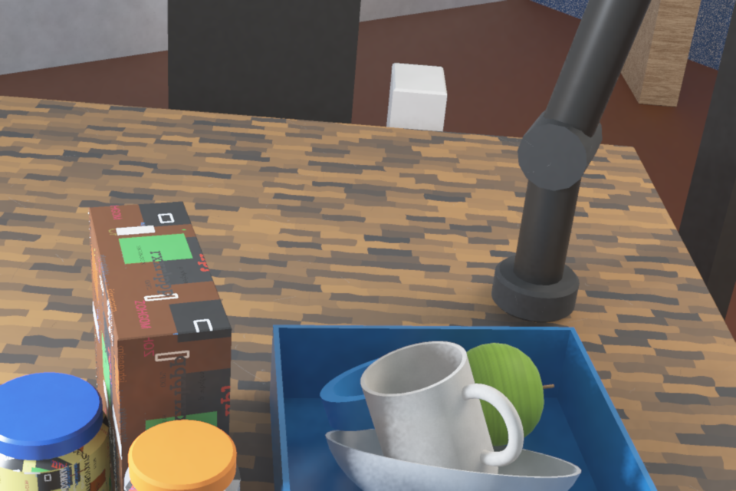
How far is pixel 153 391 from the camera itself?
656 mm

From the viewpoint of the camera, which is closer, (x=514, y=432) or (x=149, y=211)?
(x=514, y=432)

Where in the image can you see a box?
(155,325)

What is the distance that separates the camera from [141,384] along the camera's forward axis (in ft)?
2.134

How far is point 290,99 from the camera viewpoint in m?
2.690

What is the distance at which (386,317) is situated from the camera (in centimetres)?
106.0

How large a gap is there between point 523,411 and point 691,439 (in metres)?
0.195

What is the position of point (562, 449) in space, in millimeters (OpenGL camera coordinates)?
(162, -170, -896)

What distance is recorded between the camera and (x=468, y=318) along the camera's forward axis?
42.19 inches

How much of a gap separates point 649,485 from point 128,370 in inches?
14.58

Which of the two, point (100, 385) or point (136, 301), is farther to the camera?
point (100, 385)

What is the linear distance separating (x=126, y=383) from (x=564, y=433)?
0.419m

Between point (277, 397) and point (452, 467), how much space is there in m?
0.154

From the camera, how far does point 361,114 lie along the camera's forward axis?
349.3 cm

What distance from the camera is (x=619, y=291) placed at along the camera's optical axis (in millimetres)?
1145

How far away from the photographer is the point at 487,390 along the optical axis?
71.7 centimetres

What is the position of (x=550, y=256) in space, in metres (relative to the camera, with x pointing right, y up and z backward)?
(0.180, -0.011, -1.057)

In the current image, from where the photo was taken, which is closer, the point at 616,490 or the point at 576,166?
the point at 616,490
